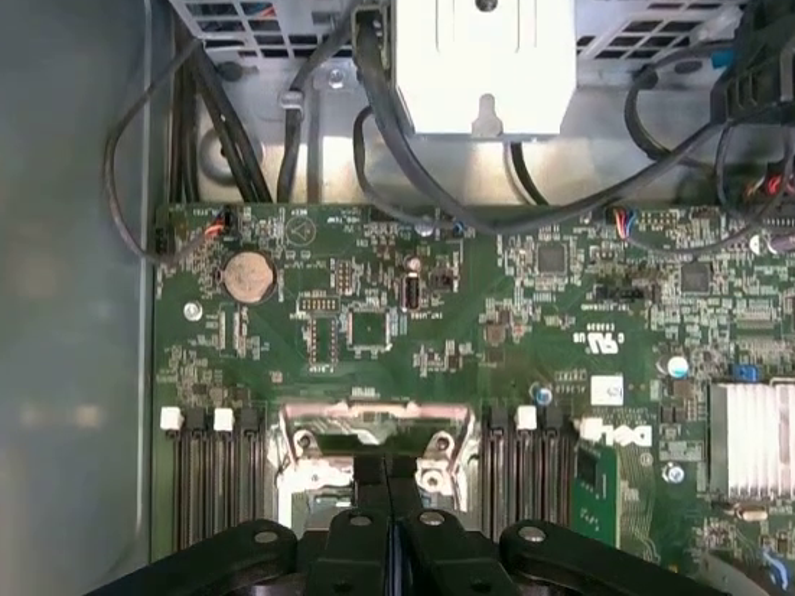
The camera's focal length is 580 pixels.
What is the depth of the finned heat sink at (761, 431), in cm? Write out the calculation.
Real span ≈ 4.4 cm
Edge pixels: (761, 384), (761, 497)
Apparent span = 497 − 384 = 113 px
Distance = focal length × real span / apparent span = 580 × 4.4 / 113 = 22.6 cm
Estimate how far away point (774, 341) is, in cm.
22.8
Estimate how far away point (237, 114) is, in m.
0.25
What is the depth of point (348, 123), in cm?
25.0
